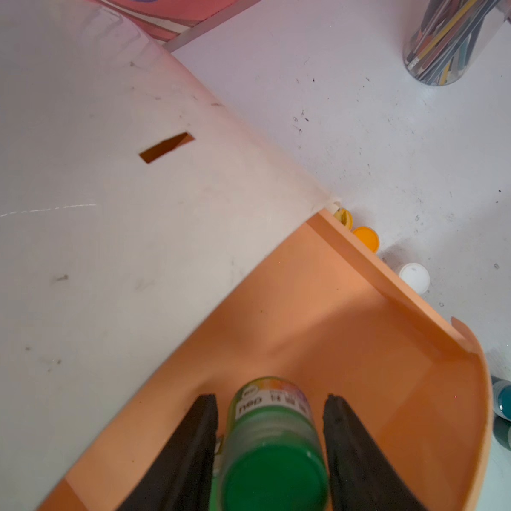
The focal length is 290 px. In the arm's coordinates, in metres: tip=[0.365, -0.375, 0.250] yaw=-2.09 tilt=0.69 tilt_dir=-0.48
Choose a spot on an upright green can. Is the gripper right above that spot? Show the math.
Upright green can: at (273, 478)
Going straight down, the gripper lands at: (268, 412)
Error right in the image ≈ 0.001 m
Error up in the image ≈ -0.011 m
Image right, in the arm's axes = (cos(yaw), sin(yaw)) = (cos(-2.09), sin(-2.09)) = (-0.496, -0.868)
Image up, in the arm's axes = (-sin(yaw), cos(yaw)) = (0.868, -0.496)
Move = error right × image right + error up × image up = 0.001 × (-0.496, -0.868) + (-0.011) × (0.868, -0.496) = (-0.010, 0.005) m
Target = tip + move = (0.365, -0.375) + (-0.010, 0.005) = (0.355, -0.370) m
Length of the move = √((-0.010)² + 0.005²) = 0.011 m
Lined up (within 0.02 m)? 0.011 < 0.02, so yes
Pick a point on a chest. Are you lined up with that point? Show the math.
Chest: at (55, 198)
Going straight down, the gripper lands at: (268, 412)
Error right in the image ≈ -0.075 m
Error up in the image ≈ 0.067 m
Image right, in the arm's axes = (cos(yaw), sin(yaw)) = (cos(-2.09), sin(-2.09)) = (-0.496, -0.868)
Image up, in the arm's axes = (-sin(yaw), cos(yaw)) = (0.868, -0.496)
Move = error right × image right + error up × image up = -0.075 × (-0.496, -0.868) + 0.067 × (0.868, -0.496) = (0.095, 0.032) m
Target = tip + move = (0.365, -0.375) + (0.095, 0.032) = (0.460, -0.343) m
Length of the move = √(0.095² + 0.032²) = 0.100 m
Lined up (within 0.02 m)? 0.100 ≥ 0.02, so no
